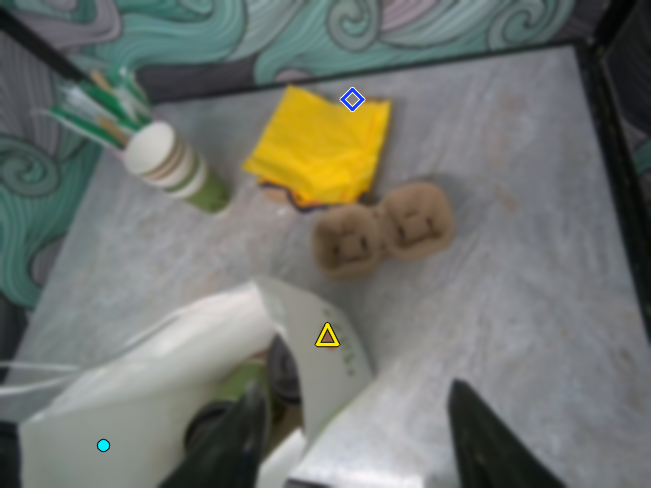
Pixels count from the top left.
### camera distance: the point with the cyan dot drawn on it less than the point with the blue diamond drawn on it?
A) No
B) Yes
B

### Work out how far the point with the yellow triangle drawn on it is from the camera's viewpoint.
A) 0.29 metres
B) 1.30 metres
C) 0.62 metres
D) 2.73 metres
A

